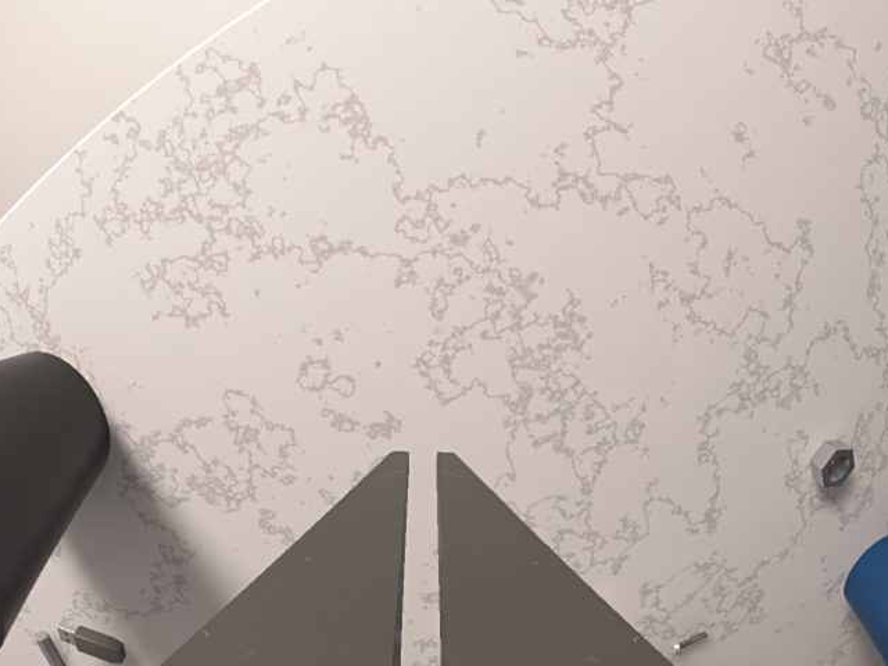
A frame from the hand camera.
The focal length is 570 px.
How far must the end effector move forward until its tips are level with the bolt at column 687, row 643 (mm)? Approximately 95 millimeters.
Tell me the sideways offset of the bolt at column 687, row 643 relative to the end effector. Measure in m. Right 0.129 meters.
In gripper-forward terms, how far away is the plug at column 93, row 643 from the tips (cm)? Approximately 9.0 centimeters.
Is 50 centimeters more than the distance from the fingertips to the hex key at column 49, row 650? Yes.
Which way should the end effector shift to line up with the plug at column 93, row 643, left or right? Left.
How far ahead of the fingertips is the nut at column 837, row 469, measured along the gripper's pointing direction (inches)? Approximately 3.7 inches.
